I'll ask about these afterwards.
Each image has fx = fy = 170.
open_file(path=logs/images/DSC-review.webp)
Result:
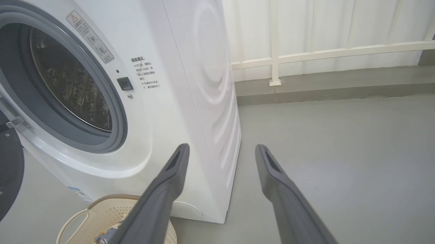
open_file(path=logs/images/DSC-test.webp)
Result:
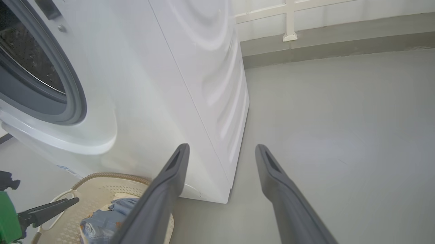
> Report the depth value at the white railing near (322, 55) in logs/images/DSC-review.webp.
96.8 cm
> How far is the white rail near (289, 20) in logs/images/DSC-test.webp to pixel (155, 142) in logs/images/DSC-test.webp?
96.3 cm
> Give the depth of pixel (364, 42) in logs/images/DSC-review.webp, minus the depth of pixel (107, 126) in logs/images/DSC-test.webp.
60.2 cm
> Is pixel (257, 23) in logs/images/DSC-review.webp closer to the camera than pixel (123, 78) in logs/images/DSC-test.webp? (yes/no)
no
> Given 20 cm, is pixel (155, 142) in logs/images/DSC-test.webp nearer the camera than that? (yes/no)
no
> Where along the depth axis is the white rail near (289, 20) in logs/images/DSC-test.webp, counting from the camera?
85.8 cm
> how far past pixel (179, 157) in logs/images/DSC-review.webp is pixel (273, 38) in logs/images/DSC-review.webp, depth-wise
87.3 cm
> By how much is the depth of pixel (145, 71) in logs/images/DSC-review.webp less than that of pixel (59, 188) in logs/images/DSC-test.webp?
44.1 cm
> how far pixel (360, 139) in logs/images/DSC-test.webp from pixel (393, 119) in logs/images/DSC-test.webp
13.3 cm
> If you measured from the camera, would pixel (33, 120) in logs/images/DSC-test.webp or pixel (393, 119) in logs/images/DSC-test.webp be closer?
pixel (33, 120) in logs/images/DSC-test.webp
